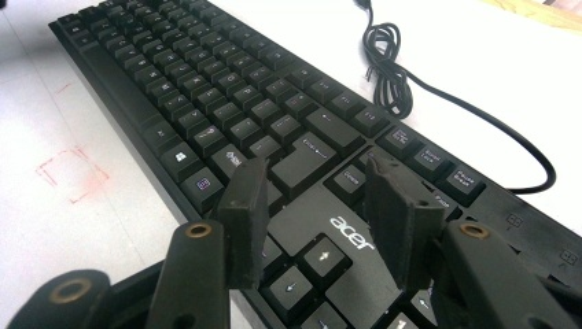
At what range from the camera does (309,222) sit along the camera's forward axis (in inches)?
5.55

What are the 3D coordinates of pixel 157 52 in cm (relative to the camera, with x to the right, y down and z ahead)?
(-10.1, -8.5, 22.5)

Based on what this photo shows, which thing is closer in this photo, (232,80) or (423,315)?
(423,315)

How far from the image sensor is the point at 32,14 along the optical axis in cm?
30.3

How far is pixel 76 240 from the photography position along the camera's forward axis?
6.11 inches

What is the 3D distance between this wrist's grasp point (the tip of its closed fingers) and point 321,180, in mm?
43

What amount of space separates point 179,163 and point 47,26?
0.256 m

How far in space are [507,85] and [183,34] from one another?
0.855 ft

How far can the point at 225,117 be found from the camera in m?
0.178

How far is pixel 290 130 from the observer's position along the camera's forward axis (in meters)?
0.170

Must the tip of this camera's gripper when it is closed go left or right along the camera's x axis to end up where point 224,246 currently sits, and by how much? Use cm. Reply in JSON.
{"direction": "left", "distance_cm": 2.3}

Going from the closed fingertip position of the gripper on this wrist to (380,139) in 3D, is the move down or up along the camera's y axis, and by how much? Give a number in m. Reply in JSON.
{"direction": "up", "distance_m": 0.021}

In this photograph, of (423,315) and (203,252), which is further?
(423,315)

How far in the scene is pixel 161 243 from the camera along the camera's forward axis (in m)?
0.154

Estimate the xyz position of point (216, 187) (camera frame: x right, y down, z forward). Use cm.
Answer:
(-3.7, 1.2, 15.0)

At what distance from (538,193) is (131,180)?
24.1 centimetres

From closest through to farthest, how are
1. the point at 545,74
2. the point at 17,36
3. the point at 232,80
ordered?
the point at 232,80, the point at 545,74, the point at 17,36

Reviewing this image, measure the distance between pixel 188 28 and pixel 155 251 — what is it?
18.2cm

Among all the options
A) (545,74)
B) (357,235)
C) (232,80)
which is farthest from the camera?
(545,74)

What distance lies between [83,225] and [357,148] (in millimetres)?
156

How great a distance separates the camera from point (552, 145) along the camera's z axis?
19.5 centimetres

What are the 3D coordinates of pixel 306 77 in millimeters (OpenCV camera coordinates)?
(11, -57, 198)

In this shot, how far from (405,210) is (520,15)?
35.4cm

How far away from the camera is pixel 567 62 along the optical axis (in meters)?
0.254

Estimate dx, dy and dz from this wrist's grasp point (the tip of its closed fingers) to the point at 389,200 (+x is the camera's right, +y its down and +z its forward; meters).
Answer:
(0.018, 0.004, -0.031)

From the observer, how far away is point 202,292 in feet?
0.172

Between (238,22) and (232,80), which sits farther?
(238,22)
